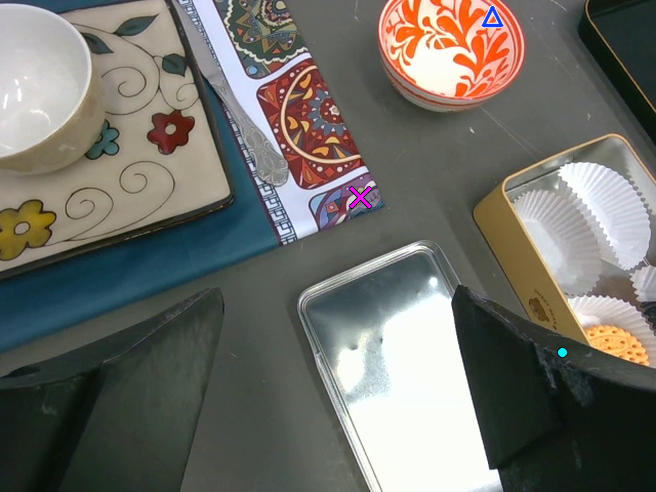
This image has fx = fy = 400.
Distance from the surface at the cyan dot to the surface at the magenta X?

240 mm.

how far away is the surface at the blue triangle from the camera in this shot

322 mm.

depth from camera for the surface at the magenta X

316 mm.

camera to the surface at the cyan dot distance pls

86 mm.

